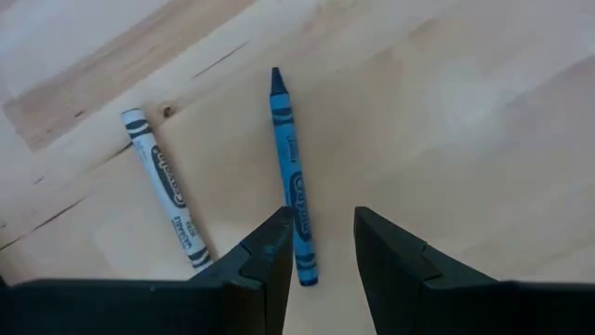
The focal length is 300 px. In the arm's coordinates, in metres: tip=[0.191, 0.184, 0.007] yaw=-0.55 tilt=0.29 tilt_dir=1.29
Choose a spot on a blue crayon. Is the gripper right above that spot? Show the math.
Blue crayon: at (288, 153)
Where the gripper would land: (327, 213)
Error right in the picture ≈ -0.015 m
Error up in the picture ≈ 0.025 m
Picture right, in the arm's axes = (cos(yaw), sin(yaw)) = (cos(-0.55), sin(-0.55)) = (0.853, -0.523)
Picture up, in the arm's axes = (-sin(yaw), cos(yaw)) = (0.523, 0.853)
Move = error right × picture right + error up × picture up = -0.015 × (0.853, -0.523) + 0.025 × (0.523, 0.853) = (0.000, 0.029) m
Goal = tip + move = (0.191, 0.184) + (0.000, 0.029) = (0.191, 0.213) m
Length of the move = √(0.000² + 0.029²) = 0.029 m
Lined up (within 0.02 m)? 0.029 ≥ 0.02, so no
